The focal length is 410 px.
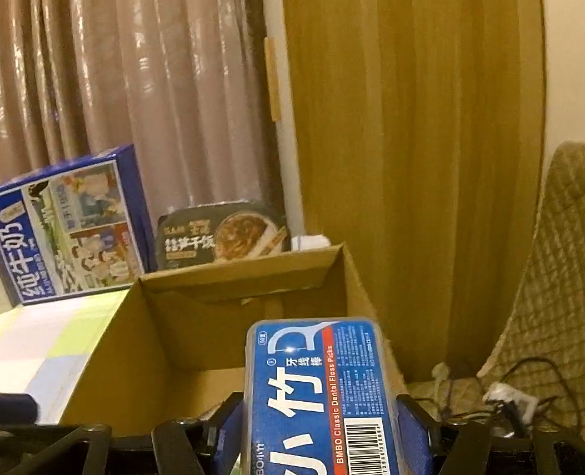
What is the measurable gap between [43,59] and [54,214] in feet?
3.557

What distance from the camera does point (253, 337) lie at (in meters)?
0.142

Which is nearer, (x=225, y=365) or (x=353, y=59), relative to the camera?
(x=225, y=365)

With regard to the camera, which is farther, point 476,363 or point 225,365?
point 476,363

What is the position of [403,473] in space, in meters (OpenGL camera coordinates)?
(0.031, -0.065, -0.100)

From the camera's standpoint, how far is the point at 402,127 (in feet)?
2.332

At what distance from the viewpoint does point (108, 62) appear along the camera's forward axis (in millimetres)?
1373

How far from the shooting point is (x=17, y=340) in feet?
1.827

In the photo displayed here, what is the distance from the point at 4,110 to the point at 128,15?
61.3 cm

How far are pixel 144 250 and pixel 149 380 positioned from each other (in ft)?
1.091

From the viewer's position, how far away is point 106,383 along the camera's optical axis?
0.948ft

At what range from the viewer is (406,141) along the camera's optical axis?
0.720 metres

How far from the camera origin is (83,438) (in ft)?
0.247

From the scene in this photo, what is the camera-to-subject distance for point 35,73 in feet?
4.222

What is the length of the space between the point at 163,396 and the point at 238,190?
3.957ft

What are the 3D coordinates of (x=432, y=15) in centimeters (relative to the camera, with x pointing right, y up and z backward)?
(23.6, 40.6, -63.7)

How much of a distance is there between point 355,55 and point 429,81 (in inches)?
5.53

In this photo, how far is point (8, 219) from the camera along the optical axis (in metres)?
0.595

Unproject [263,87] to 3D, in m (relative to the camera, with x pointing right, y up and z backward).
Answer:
(-0.110, 0.544, -1.435)

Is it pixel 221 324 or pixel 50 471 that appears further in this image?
pixel 221 324

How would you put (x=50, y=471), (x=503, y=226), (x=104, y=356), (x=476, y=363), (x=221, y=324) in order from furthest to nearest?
(x=476, y=363) → (x=503, y=226) → (x=221, y=324) → (x=104, y=356) → (x=50, y=471)

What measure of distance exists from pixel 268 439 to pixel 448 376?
844mm

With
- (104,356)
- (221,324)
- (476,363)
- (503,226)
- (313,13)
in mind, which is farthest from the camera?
(476,363)
